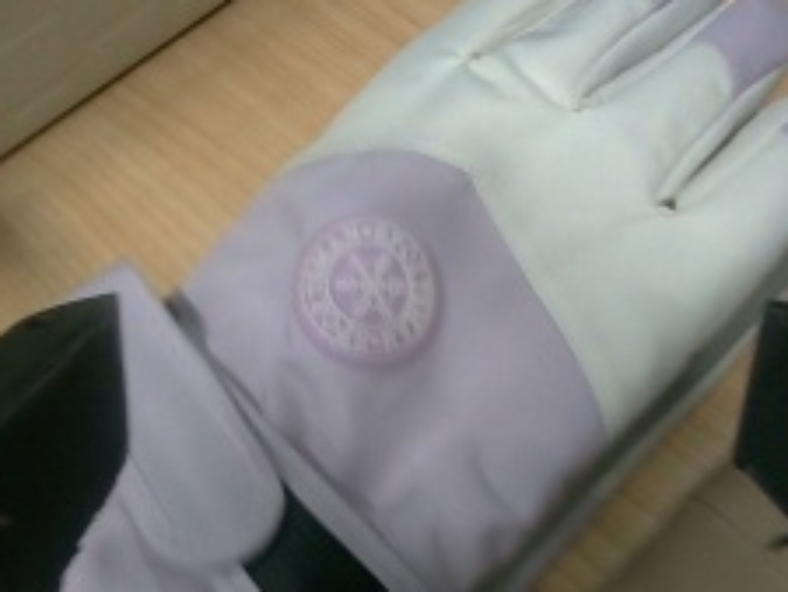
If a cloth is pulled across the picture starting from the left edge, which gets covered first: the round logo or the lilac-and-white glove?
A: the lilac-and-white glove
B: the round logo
B
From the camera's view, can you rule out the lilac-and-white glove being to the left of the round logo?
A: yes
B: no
A
